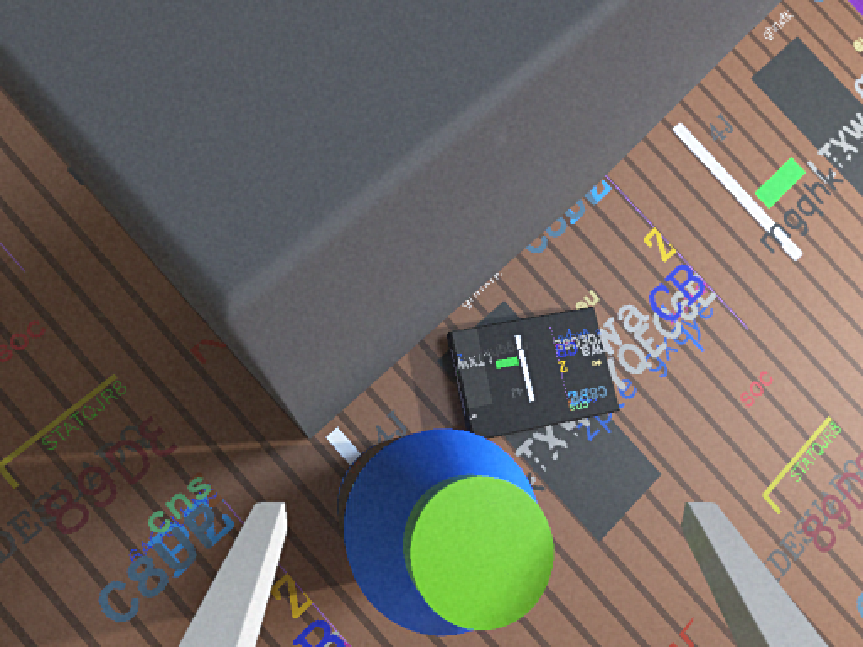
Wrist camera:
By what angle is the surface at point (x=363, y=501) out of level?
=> 64°
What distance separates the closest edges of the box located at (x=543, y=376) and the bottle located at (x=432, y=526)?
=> 11 millimeters
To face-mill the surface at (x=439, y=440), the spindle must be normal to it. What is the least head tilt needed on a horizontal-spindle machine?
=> 26°
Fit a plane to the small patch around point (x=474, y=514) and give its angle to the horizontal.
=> 0°
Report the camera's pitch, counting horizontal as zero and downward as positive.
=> 75°
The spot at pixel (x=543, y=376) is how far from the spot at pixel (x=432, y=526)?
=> 156 millimeters
